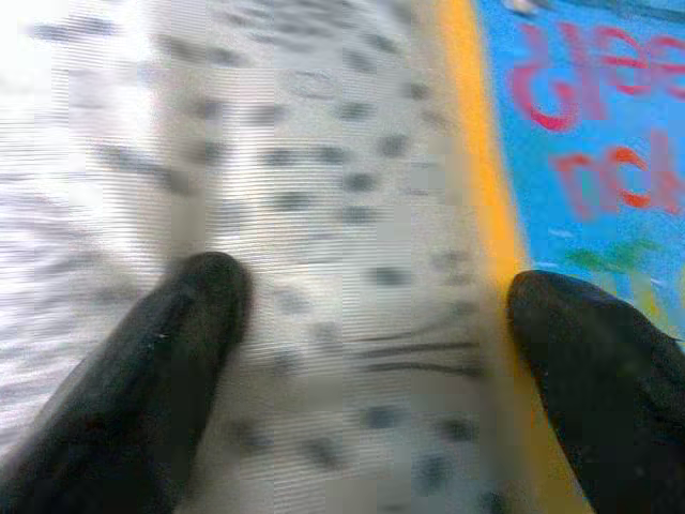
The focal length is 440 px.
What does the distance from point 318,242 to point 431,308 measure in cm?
3.1

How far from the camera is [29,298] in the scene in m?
0.088

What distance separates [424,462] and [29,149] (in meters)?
0.110

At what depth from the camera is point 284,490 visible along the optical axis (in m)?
0.085

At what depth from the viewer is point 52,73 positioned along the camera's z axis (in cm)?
10.1

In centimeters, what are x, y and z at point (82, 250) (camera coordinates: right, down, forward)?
(-5.6, -0.1, 9.2)

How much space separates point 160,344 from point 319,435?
0.041 metres

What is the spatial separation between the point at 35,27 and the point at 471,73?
11.1 centimetres

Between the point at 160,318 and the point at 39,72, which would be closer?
the point at 160,318

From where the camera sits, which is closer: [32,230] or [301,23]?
[32,230]

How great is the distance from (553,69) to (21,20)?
144 millimetres

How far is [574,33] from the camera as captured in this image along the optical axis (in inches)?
5.52

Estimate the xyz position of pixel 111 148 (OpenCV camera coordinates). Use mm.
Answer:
(-53, -25, 98)

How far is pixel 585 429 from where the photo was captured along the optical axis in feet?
0.240

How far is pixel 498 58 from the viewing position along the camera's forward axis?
13.2cm

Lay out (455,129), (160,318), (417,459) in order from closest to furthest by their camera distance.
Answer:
(160,318), (417,459), (455,129)

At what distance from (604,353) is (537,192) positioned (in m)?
0.063

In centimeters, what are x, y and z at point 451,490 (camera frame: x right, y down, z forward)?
(2.1, 4.8, 8.8)

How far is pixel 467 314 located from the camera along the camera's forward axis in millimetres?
102

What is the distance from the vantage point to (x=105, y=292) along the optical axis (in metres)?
0.092

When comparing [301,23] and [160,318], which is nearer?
[160,318]

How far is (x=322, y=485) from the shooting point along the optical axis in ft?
0.283

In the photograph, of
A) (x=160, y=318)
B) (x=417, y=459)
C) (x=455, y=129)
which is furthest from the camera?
(x=455, y=129)
